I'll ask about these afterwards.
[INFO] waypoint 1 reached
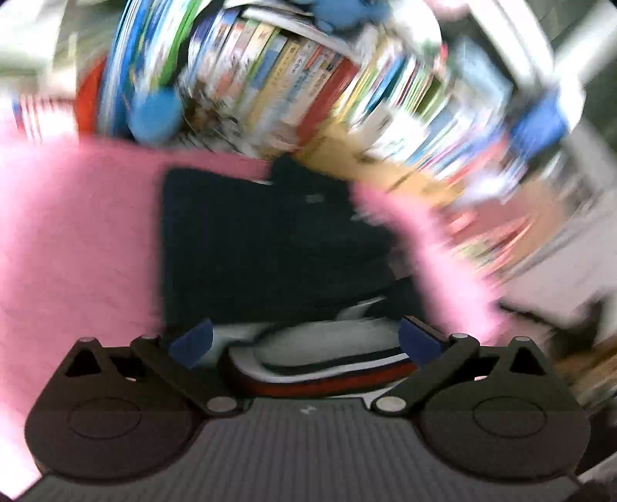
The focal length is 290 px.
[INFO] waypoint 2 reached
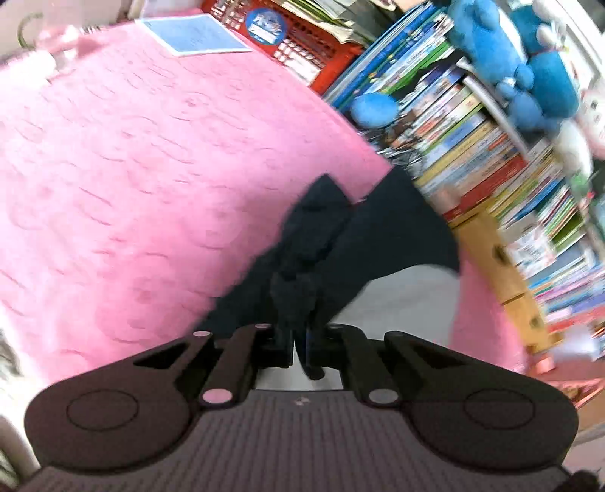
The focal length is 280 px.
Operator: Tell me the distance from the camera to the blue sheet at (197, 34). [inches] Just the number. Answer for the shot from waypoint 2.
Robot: 16.2
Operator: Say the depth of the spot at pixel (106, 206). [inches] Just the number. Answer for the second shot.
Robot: 8.7
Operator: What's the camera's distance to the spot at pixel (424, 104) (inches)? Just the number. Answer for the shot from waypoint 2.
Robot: 19.1
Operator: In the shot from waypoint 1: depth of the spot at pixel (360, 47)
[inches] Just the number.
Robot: 15.5
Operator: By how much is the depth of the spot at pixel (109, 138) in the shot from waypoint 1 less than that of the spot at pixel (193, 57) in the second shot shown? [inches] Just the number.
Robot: 2.0
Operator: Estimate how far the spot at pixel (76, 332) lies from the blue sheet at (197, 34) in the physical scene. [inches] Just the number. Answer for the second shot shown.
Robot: 21.3
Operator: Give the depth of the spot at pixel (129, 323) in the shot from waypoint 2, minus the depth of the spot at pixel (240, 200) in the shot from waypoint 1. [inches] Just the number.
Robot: -6.9
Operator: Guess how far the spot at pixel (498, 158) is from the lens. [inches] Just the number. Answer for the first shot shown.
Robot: 24.5
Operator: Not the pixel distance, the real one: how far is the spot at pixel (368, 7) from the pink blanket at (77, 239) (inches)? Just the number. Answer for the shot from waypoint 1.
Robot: 19.6
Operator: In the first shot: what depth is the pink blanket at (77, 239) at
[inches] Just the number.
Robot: 10.0
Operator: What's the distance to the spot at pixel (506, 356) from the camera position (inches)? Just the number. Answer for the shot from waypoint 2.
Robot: 20.5
